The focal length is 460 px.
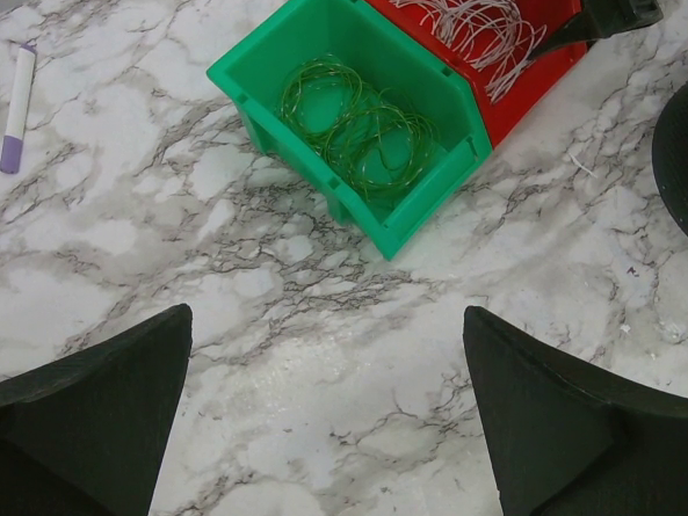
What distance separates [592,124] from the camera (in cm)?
38.6

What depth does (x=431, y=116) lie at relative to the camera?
369mm

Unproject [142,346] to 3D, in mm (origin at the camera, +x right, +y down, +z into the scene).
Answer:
(-50, 22, 113)

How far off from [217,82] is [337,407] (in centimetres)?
25.0

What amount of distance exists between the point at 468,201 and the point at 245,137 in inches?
7.76

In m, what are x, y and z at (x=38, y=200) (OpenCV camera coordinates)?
(-0.260, -0.050, 0.386)

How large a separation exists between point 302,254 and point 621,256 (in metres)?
0.26

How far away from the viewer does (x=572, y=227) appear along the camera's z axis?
1.201 feet

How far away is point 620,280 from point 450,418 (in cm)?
17.3

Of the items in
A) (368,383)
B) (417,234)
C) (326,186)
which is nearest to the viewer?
(326,186)

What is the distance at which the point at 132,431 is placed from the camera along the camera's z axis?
0.11 m

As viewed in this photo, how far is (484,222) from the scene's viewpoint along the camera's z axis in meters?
0.37

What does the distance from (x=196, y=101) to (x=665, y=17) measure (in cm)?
43.0

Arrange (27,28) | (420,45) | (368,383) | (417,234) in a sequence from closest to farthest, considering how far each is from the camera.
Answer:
(420,45) → (368,383) → (417,234) → (27,28)

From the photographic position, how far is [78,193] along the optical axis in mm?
386

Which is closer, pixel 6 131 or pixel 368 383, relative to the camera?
pixel 368 383

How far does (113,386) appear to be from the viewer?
9.9 centimetres

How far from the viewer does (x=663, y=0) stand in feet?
1.35

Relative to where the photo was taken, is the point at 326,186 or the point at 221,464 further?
the point at 221,464

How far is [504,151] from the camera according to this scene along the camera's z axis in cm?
38.3

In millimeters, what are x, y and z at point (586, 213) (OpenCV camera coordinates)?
(198, -36, 368)

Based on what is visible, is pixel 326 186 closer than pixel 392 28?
Yes

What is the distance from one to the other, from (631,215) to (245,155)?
0.33m
